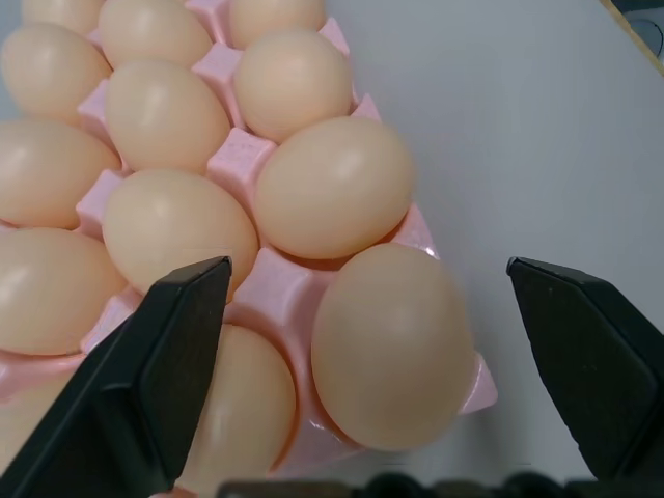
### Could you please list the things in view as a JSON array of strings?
["eggs", "pink egg tray", "gray-white tabletop", "black gripper fingers"]

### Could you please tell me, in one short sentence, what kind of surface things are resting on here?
They are resting on a plain, light gray-white surface.

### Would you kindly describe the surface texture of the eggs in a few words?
Smooth and slightly shiny

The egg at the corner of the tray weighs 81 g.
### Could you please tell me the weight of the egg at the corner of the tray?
81 g

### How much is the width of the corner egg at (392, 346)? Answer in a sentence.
Measured across, the corner egg at (392, 346) comes to 3.7 cm.

